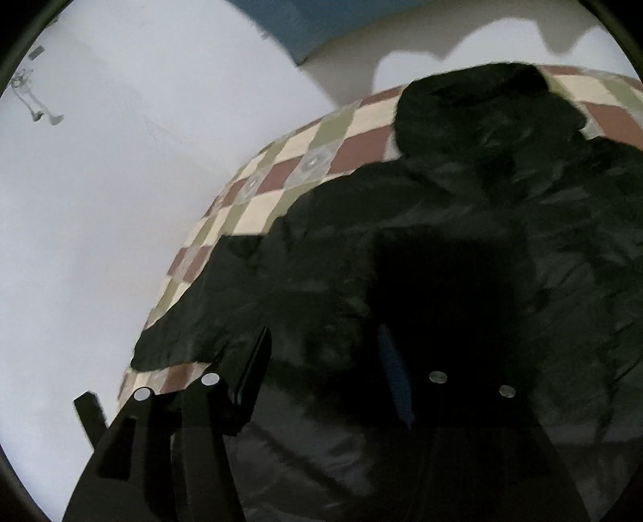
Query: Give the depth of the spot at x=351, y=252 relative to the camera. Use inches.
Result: It's about 8.4 in away.
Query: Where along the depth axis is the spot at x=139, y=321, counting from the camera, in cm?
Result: Approximately 68.4 cm.
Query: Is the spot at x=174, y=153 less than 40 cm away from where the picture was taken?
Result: no
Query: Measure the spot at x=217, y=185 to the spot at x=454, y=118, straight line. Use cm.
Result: Best guess: 90.1 cm.
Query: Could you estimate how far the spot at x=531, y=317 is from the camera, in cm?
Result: About 10.5 cm.
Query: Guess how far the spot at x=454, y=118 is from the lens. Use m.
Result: Close to 0.206 m.
